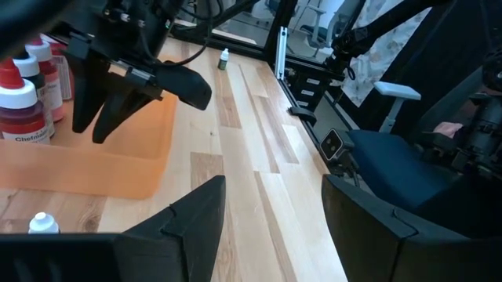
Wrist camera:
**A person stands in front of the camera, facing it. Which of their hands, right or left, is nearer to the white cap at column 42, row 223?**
right

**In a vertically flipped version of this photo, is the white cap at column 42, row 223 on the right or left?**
left

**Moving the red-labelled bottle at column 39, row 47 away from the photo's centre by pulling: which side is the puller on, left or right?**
left

